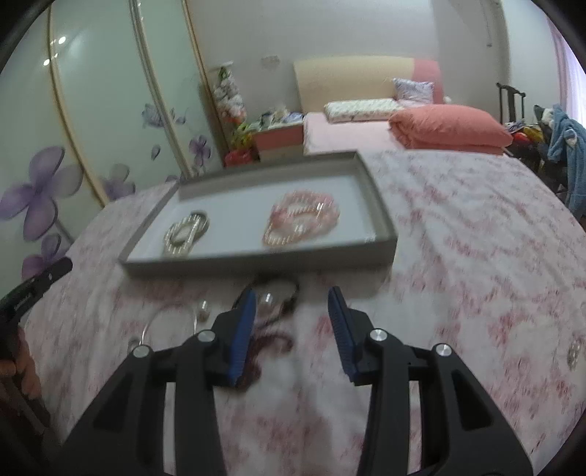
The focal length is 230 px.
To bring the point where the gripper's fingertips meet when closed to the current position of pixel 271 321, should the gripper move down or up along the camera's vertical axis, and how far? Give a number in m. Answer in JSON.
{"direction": "down", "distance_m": 0.032}

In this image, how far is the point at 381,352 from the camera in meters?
0.07

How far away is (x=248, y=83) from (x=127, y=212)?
2021 millimetres

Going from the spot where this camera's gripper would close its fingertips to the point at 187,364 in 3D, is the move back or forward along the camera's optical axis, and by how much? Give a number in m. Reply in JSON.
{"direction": "back", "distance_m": 0.069}

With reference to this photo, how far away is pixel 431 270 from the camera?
17.9 centimetres

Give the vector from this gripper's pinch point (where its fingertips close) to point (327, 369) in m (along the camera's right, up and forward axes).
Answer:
(0.024, -0.055, 0.008)

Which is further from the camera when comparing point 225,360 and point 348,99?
point 348,99

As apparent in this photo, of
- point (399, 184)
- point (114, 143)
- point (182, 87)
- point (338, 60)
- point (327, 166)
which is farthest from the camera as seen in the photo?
point (338, 60)

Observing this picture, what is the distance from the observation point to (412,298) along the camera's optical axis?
0.16 meters

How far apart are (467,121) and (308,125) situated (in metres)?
1.22

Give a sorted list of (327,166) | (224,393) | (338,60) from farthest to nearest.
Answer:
(338,60), (327,166), (224,393)

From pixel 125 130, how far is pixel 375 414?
4.909ft

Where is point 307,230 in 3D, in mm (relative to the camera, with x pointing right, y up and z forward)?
(17, 9, 243)

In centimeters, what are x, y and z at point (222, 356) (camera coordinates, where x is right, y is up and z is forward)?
(-2.5, -4.2, 7.0)

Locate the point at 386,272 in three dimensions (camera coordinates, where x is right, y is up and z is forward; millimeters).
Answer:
(85, -30, 190)

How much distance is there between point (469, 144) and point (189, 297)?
1.35m

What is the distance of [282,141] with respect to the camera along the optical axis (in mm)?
1899

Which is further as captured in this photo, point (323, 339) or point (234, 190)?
point (234, 190)

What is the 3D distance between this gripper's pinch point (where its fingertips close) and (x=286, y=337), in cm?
5.3

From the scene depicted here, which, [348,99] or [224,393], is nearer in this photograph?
[224,393]

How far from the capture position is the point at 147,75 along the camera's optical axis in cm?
100.0

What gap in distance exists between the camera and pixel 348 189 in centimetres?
30.1

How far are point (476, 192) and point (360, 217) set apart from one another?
7.92 inches

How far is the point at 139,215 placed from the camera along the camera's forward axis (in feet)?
1.29

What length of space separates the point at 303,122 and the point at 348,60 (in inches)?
31.51

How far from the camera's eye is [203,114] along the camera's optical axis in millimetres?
1773

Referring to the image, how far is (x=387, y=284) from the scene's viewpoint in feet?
0.59
